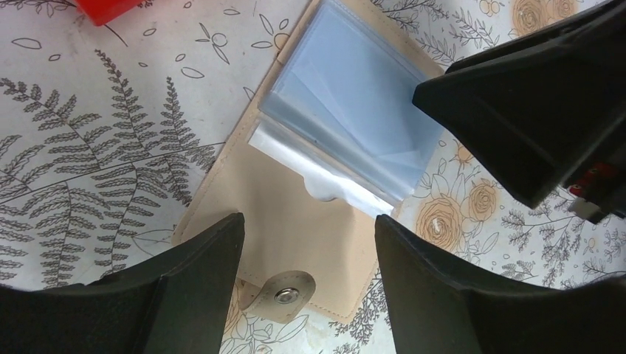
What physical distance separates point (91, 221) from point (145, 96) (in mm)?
57

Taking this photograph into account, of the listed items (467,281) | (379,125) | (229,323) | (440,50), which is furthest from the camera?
(440,50)

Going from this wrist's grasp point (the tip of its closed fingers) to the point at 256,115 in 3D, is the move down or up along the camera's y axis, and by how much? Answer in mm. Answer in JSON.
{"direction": "up", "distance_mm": 51}

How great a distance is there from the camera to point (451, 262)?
0.289ft

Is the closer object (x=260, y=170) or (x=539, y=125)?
(x=539, y=125)

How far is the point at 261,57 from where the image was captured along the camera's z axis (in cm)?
15.7

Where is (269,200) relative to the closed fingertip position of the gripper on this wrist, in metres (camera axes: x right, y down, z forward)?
(-0.021, -0.008, 0.011)

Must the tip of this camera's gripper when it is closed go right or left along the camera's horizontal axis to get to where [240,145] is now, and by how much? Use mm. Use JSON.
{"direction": "left", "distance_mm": 34}

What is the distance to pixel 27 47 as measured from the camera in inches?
4.80

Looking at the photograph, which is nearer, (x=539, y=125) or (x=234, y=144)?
(x=539, y=125)

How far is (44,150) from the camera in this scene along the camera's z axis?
0.410 ft

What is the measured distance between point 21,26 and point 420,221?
0.21 meters

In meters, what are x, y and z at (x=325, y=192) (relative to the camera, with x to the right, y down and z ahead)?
(0.006, 0.007, 0.171)

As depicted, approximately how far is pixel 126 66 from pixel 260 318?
13.4 centimetres

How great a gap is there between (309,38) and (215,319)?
137 mm

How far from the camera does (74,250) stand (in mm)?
130

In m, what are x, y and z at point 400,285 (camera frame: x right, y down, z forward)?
(0.029, 0.036, 0.109)

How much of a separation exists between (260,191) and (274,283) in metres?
0.05

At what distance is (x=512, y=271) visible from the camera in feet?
0.77

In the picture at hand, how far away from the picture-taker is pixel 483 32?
0.21 metres

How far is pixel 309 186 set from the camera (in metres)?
0.17

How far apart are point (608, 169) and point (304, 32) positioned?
0.479 feet

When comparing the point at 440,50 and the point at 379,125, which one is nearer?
the point at 379,125

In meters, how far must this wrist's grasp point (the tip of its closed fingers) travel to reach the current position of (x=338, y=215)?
0.03

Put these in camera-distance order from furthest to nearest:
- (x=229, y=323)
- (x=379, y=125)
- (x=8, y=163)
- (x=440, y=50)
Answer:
(x=440, y=50)
(x=379, y=125)
(x=229, y=323)
(x=8, y=163)

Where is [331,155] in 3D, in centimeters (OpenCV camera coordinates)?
(0.9, -1.3, 17.1)

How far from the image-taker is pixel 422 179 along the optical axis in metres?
0.20
